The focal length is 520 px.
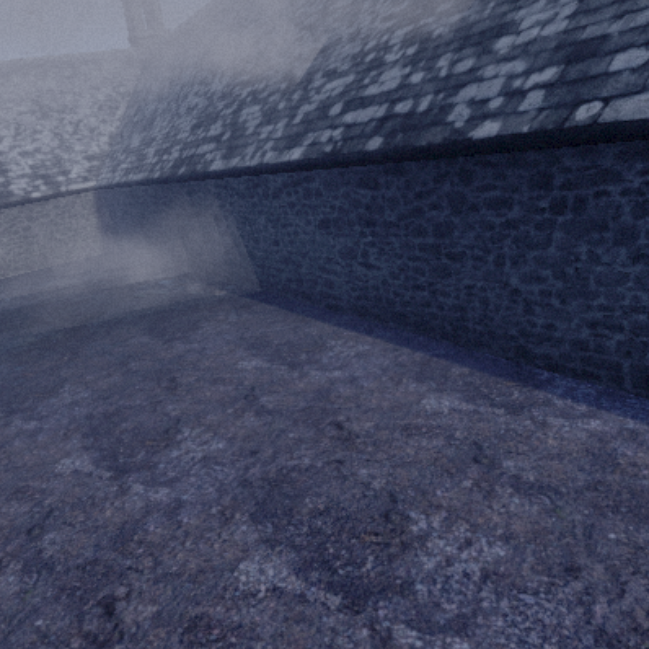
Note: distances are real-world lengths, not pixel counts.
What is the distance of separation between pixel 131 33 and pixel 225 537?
1243 inches

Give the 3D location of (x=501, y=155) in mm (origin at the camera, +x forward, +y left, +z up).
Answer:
(6972, -2085, 2008)

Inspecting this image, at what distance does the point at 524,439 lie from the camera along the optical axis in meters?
5.78

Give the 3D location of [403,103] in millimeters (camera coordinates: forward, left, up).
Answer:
(8537, -1116, 3295)

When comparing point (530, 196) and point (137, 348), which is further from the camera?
point (137, 348)

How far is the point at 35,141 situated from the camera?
22701mm

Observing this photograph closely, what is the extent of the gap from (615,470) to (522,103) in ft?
13.9

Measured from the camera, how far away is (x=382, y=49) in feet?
32.7

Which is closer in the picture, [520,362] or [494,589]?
[494,589]

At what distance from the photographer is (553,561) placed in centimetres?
415

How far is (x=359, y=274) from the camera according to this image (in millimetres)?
9757

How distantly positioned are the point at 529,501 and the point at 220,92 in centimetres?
1457

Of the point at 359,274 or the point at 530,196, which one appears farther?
the point at 359,274

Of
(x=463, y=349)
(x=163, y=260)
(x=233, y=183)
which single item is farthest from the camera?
(x=163, y=260)

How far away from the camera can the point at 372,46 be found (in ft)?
34.0

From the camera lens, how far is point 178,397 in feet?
25.3

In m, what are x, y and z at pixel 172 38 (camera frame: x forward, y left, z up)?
(25.94, 7.56, 13.72)

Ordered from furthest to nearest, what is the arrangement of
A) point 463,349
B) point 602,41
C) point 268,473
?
point 463,349 → point 602,41 → point 268,473

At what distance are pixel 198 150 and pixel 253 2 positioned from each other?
733cm

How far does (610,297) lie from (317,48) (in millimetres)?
9073

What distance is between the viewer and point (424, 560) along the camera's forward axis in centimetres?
424

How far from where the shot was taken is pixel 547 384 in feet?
22.6

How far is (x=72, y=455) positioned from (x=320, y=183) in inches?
252
